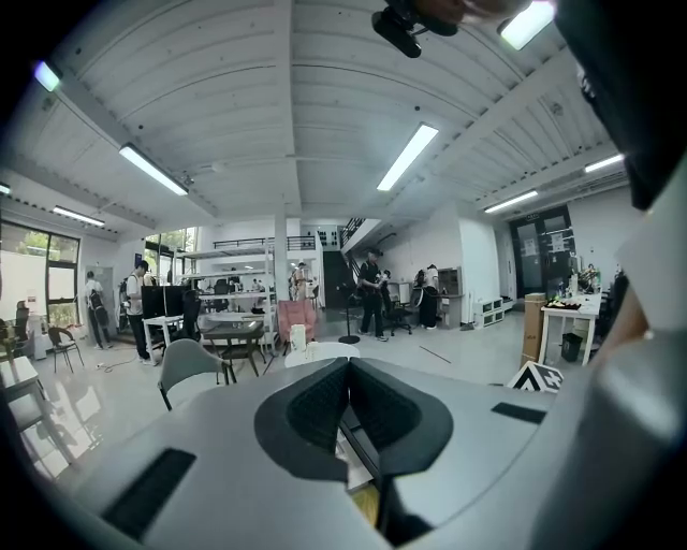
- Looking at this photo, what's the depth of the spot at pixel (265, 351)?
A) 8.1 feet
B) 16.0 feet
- A) 8.1 feet
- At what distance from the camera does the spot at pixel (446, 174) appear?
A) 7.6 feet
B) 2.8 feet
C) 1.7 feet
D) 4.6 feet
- A) 7.6 feet
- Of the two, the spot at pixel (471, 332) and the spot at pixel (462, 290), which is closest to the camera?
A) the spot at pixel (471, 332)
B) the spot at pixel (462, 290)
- A) the spot at pixel (471, 332)
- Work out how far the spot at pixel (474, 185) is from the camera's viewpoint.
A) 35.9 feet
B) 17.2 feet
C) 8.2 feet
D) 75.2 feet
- C) 8.2 feet
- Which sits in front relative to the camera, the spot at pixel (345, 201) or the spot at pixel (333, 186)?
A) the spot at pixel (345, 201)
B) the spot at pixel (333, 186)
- B) the spot at pixel (333, 186)
